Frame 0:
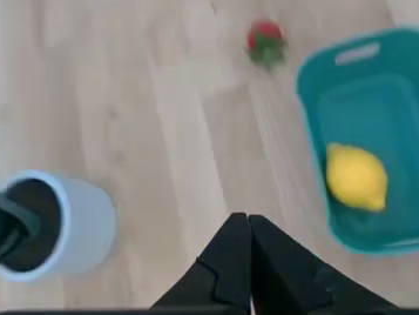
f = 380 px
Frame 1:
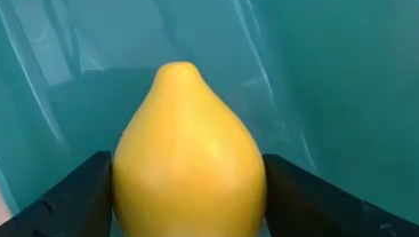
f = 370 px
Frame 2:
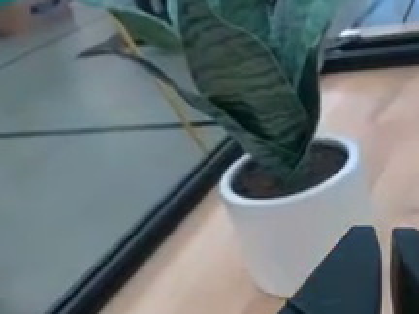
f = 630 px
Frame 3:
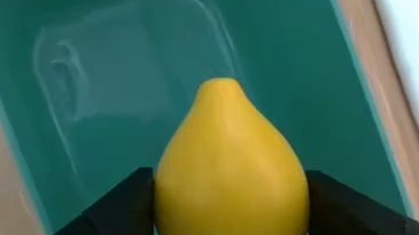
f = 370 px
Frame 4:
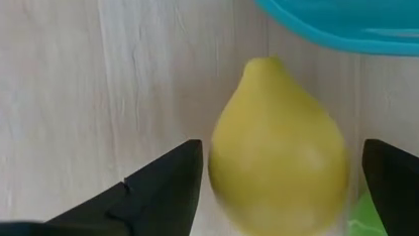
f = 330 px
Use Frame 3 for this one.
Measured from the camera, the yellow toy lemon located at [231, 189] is 91 millimeters away.
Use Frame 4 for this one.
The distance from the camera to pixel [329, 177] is 98 millimeters.
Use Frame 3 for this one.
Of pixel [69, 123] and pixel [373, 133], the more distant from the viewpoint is pixel [69, 123].
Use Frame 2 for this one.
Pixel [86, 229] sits 2494 millimeters from the camera.
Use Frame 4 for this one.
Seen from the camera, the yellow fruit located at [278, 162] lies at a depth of 96 millimeters.
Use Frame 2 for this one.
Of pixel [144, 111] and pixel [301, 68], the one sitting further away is pixel [144, 111].
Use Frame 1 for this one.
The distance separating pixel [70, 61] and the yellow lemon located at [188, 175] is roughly 61 millimeters.
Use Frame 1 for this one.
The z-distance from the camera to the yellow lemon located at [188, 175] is 89 millimeters.
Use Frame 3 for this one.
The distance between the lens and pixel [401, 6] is 190 millimeters.
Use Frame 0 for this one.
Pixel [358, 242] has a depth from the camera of 284 millimeters.
